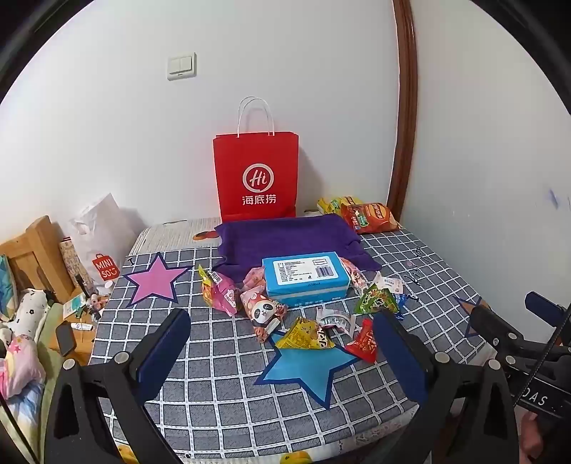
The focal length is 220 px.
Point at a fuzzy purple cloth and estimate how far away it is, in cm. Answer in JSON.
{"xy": [248, 242], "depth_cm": 58.2}
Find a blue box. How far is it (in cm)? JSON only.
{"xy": [316, 277], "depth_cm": 39.8}
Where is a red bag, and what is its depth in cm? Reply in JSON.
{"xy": [254, 165], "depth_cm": 55.2}
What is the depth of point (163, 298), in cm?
40.8
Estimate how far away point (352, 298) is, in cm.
42.4
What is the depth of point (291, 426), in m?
0.22
